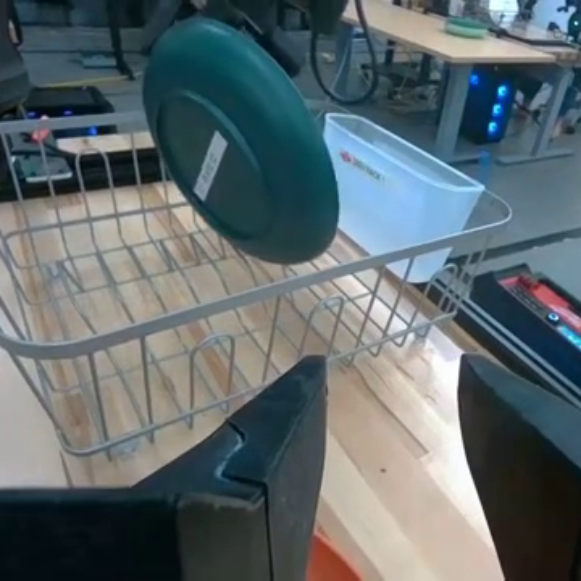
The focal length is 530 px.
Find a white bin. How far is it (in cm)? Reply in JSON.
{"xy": [410, 196], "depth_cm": 45.5}
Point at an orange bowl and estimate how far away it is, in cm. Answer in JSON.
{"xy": [323, 555], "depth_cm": 27.8}
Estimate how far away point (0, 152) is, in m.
0.59
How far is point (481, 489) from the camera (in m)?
0.09
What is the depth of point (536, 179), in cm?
313.9
